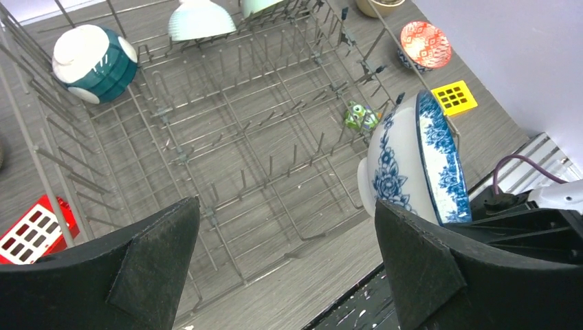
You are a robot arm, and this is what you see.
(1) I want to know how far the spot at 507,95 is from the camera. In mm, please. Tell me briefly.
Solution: The depth is 689mm.
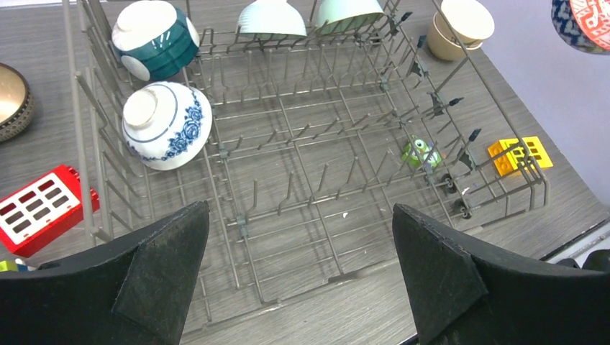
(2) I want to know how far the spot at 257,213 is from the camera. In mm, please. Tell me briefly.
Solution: The depth is 450mm.
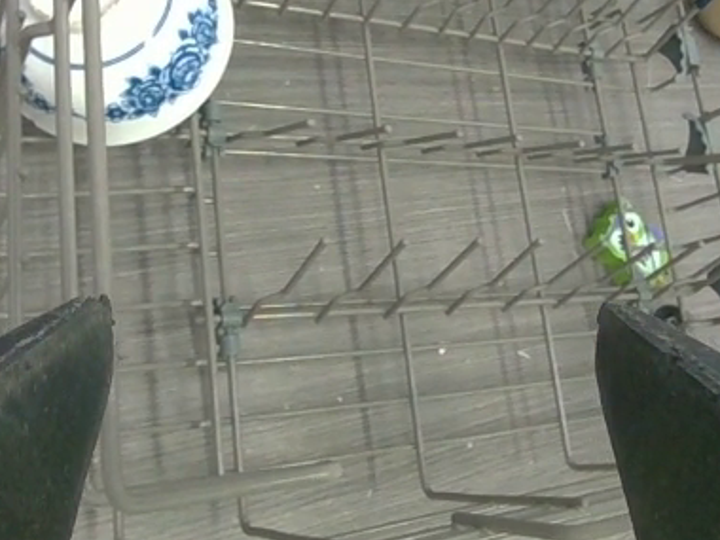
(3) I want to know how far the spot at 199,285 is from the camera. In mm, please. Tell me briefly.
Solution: The depth is 461mm.
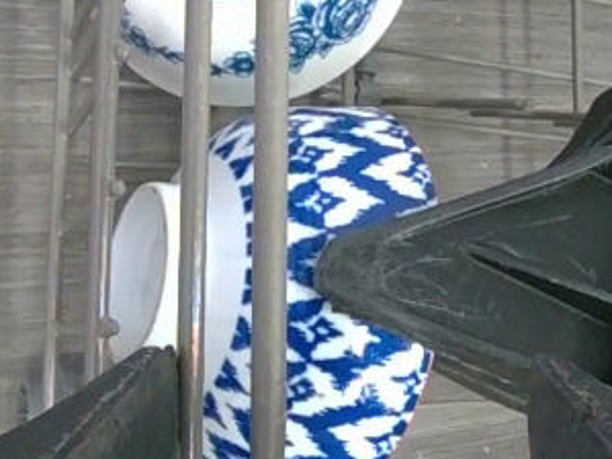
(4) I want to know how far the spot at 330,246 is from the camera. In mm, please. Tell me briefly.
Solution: The depth is 197mm.
